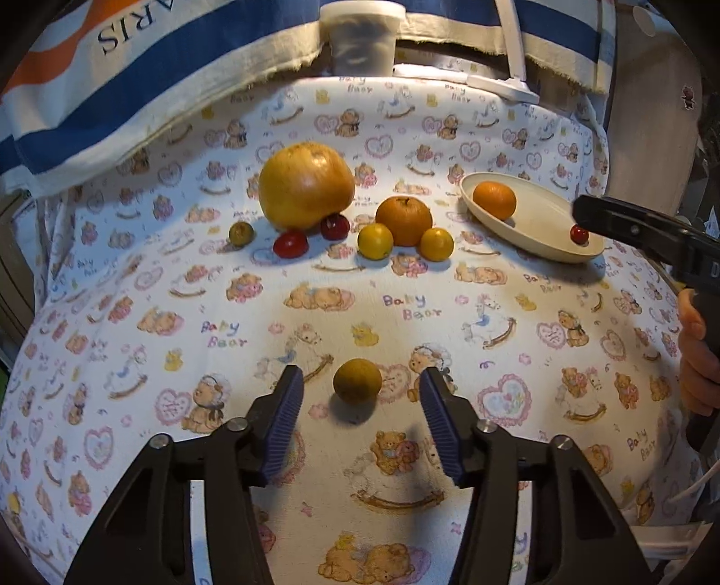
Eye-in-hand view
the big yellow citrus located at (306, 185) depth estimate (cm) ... 19.4
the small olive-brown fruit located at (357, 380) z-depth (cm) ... 12.7
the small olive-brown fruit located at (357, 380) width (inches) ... 0.9
